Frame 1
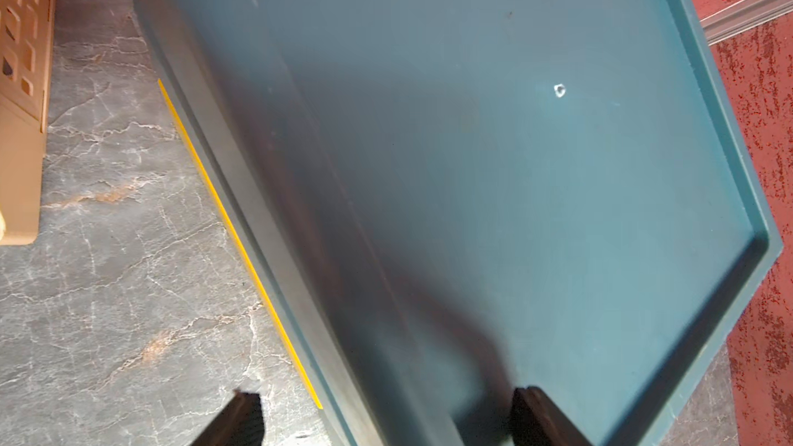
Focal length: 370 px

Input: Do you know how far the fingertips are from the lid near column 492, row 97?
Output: 8.3 cm
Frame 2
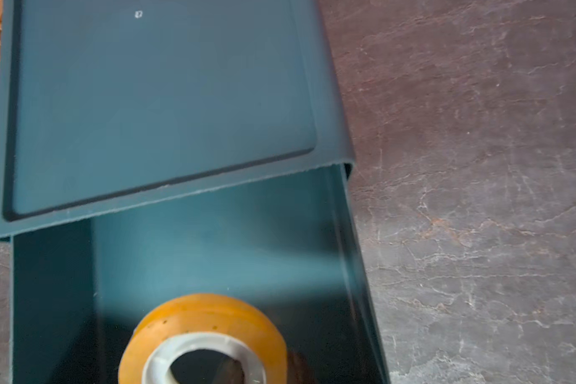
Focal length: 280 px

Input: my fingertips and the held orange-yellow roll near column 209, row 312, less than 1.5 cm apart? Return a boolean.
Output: false
